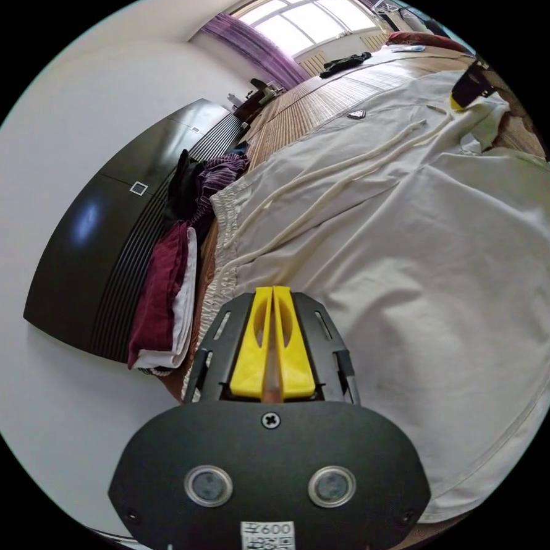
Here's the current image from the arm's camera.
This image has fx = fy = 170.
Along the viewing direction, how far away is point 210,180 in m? about 0.720 m
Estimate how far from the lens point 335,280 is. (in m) about 0.216 m
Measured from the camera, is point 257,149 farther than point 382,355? yes
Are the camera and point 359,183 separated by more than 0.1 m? yes
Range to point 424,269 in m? about 0.153 m
